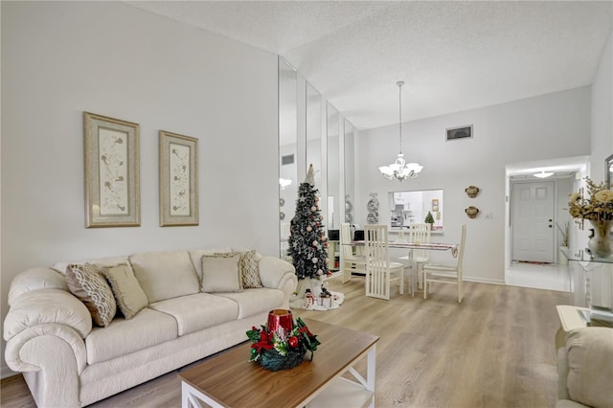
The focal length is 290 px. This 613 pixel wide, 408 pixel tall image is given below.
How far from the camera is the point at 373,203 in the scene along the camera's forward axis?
704cm

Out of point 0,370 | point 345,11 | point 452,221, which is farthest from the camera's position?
point 452,221

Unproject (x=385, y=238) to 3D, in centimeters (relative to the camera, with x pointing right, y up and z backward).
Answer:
(120, -53, -446)

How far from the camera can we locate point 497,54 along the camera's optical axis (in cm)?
388

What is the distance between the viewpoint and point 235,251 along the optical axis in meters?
3.63

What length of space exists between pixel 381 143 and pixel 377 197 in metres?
1.30

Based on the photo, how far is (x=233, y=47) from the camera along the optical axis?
3883 mm

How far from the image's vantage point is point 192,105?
3475mm

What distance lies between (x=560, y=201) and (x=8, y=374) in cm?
1047

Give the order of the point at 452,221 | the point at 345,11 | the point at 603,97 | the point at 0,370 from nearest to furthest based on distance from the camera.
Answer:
the point at 0,370
the point at 345,11
the point at 603,97
the point at 452,221

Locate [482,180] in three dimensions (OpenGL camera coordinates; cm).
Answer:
(339, 45, -566)

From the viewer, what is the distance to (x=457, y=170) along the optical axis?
234 inches

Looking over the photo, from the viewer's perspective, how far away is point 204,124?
142 inches

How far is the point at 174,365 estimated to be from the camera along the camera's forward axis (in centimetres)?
231

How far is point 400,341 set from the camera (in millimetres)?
2963

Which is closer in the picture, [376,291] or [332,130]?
[376,291]

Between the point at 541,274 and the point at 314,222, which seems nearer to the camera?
the point at 314,222

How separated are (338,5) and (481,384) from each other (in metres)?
3.65

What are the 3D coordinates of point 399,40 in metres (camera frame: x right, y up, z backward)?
(1.16, 2.02, -3.64)

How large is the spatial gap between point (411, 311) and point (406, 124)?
4305 mm

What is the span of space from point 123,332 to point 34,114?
6.28 ft

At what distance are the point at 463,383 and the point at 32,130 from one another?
3.93m

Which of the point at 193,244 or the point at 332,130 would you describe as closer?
the point at 193,244
